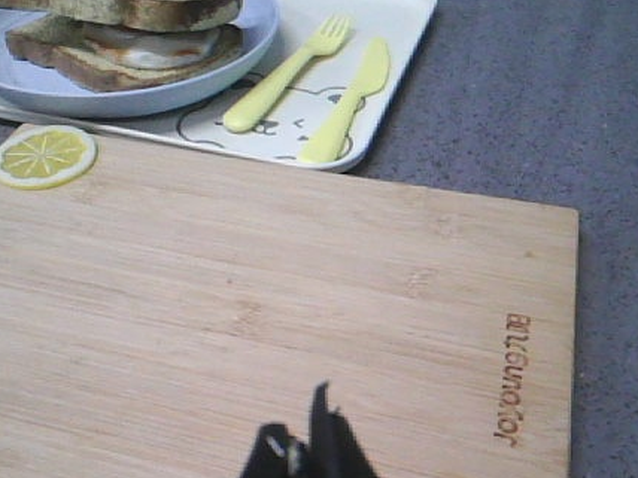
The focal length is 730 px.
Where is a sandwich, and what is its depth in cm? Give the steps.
Pixel: (122, 26)
Endpoints: (17, 27), (236, 27)
Size in pixels = 236 - 17 = 219 px
Actual size ≈ 15.4 cm
Depth = focal length · actual size / size in pixels = 730 · 15.4 / 219 = 51.3 cm
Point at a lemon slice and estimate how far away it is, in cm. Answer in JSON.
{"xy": [43, 158], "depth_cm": 42.2}
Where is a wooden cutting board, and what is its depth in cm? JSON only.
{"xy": [49, 386], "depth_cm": 31.0}
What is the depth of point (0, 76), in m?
0.508
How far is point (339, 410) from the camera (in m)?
0.297
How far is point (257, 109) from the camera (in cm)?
47.4
